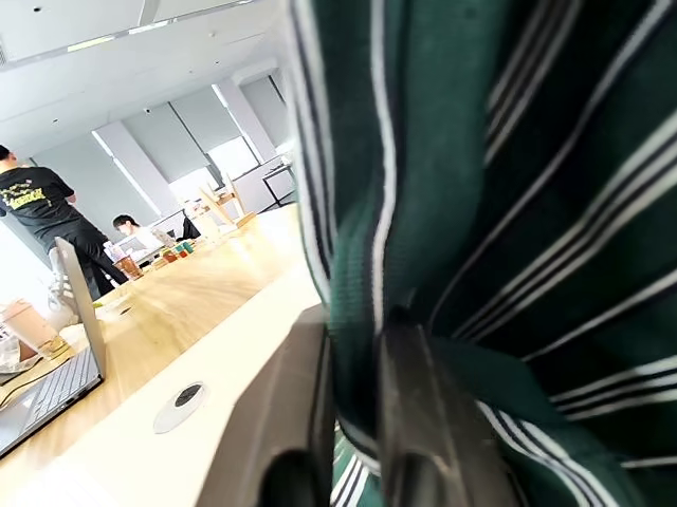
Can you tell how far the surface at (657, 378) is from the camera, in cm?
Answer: Its depth is about 9.3 cm.
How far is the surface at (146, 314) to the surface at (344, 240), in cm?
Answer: Just about 75.4 cm.
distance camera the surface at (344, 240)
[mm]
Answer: About 73 mm from the camera.
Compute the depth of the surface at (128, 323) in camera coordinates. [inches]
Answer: It's 26.8 in away.
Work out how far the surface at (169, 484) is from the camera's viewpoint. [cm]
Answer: Approximately 22.1 cm.
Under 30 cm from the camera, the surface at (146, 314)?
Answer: no
